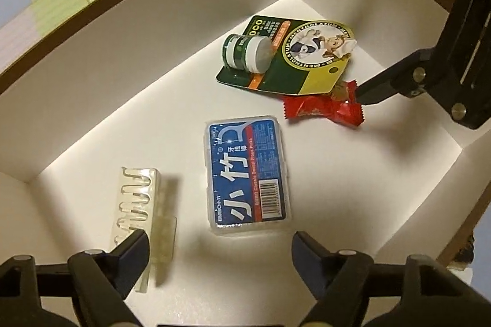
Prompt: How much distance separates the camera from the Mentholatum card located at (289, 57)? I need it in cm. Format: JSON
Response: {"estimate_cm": 26.9}

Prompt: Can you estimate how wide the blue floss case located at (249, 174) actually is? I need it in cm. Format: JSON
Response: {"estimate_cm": 5.5}

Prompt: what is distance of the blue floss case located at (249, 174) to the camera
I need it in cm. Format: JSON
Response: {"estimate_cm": 22.6}

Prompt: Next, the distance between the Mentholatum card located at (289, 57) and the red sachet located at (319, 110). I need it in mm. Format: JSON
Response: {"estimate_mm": 56}

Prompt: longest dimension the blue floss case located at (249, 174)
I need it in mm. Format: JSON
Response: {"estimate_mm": 79}

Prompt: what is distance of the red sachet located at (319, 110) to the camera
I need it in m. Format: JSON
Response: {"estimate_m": 0.250}

